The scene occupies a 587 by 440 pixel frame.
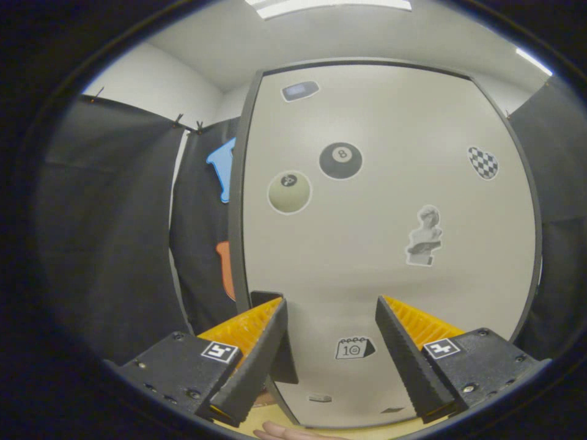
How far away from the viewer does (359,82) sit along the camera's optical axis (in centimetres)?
19.4

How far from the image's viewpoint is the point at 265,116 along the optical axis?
22.4 centimetres

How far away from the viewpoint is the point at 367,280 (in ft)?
0.545

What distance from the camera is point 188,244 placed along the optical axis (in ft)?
3.390

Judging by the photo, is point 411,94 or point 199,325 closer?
point 411,94

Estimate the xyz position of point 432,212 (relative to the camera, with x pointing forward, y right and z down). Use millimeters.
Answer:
(154, 128, -9)

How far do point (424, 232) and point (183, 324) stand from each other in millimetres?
1299

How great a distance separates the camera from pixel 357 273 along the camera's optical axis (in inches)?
6.68

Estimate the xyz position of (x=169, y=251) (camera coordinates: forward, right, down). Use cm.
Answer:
(102.0, -74.9, 20.0)

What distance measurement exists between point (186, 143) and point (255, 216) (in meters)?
1.348

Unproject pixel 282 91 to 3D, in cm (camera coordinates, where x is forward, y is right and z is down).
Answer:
(22.5, -2.4, -20.3)

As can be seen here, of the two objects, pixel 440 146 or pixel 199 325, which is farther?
pixel 199 325

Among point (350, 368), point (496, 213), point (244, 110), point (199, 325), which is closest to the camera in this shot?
point (496, 213)

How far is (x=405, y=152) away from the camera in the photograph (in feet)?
0.552

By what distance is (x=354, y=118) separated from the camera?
18.9cm

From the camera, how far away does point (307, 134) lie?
20.3 cm

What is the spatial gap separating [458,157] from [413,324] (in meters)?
0.191

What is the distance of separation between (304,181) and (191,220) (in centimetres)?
105.4

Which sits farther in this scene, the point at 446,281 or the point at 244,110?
the point at 244,110

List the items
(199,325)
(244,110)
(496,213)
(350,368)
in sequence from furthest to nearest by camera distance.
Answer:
1. (199,325)
2. (244,110)
3. (350,368)
4. (496,213)

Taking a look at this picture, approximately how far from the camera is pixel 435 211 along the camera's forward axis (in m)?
0.153

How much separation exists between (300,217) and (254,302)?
0.365 feet

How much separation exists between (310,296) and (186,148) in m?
1.393
